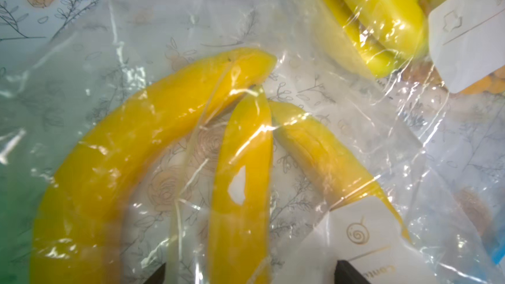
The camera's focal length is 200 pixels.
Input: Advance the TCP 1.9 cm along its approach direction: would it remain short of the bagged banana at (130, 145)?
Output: yes
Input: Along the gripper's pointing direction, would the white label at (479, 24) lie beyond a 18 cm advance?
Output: no
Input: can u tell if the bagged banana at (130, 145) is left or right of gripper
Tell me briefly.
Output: Left, as far as I can tell.
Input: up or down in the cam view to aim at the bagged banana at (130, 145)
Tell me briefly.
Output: Up in the wrist-cam view.
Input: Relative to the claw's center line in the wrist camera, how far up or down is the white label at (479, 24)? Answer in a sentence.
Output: Nudge it 10.2 cm up.
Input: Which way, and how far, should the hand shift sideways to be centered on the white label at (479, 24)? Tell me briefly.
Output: Close to 13.3 cm to the right.
